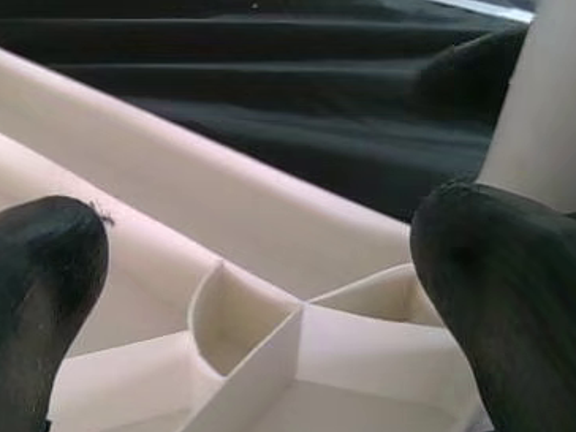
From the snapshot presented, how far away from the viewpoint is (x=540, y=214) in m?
0.084

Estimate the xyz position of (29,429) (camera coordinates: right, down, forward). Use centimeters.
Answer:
(-2.9, 2.4, 7.0)

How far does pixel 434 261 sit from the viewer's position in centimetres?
10.0

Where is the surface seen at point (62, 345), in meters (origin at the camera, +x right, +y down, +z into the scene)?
(-0.030, 0.017, 0.084)

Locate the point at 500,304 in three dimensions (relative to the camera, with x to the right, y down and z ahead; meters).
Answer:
(0.025, 0.011, 0.081)

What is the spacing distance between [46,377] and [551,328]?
0.058m

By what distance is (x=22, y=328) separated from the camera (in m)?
0.068

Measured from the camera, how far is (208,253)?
0.223 meters

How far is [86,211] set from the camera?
0.302ft

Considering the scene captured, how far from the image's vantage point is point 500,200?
90 mm

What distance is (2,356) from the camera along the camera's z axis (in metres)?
0.062

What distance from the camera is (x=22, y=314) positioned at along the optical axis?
6.9 cm

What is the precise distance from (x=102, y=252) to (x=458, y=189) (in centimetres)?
5.4

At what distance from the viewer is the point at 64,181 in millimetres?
252
